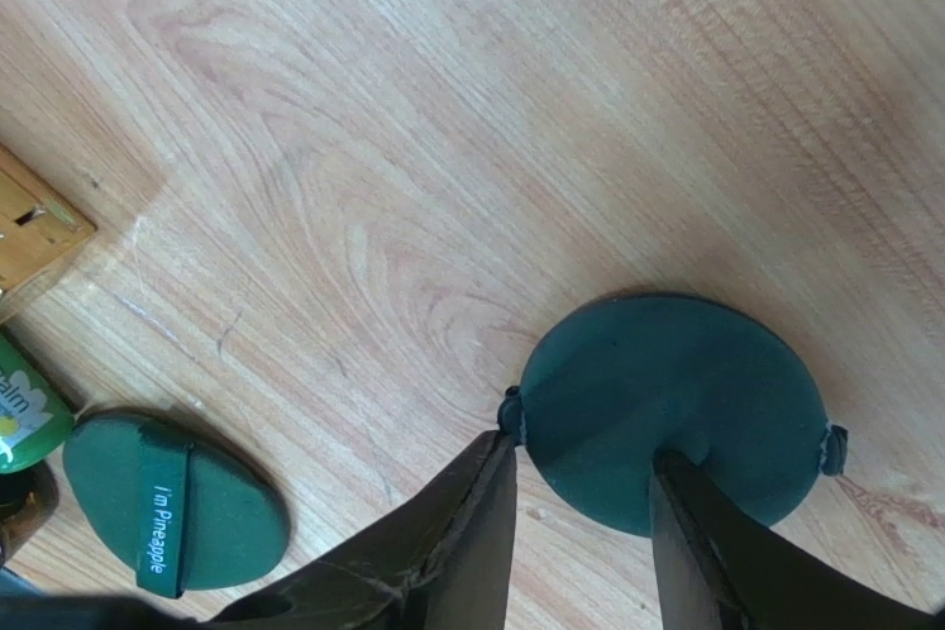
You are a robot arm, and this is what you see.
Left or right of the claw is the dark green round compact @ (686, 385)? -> Right.
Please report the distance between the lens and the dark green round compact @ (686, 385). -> Roughly 0.132 m.
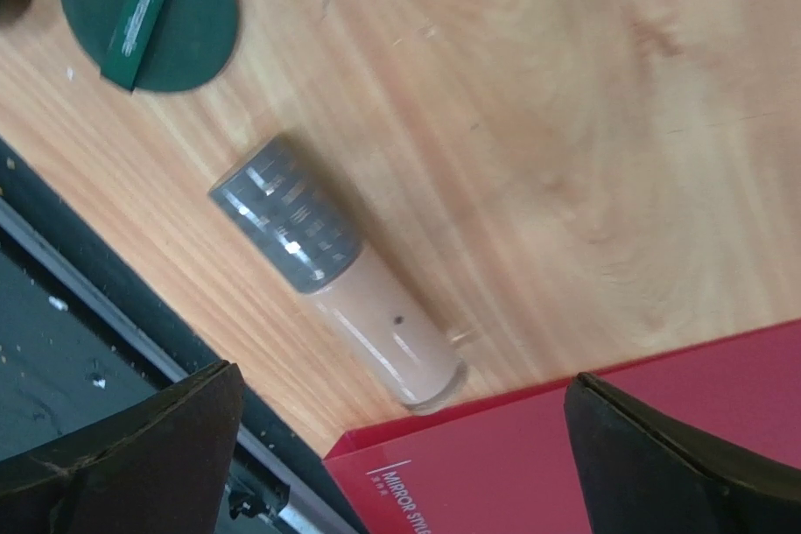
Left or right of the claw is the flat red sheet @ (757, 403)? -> Right.
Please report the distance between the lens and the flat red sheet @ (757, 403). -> Roughly 0.254 m.
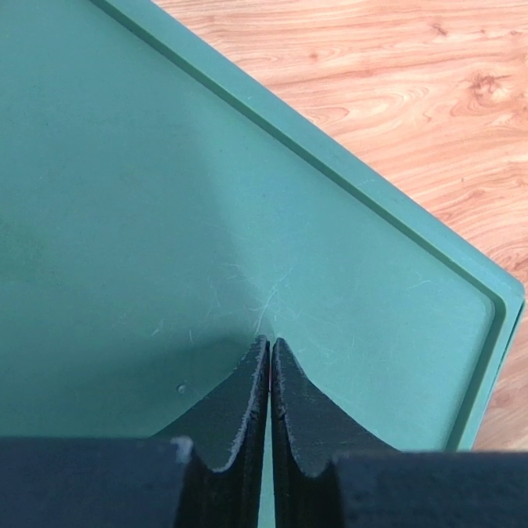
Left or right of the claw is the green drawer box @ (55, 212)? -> Left.
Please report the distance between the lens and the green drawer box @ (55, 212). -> Roughly 0.133 m.
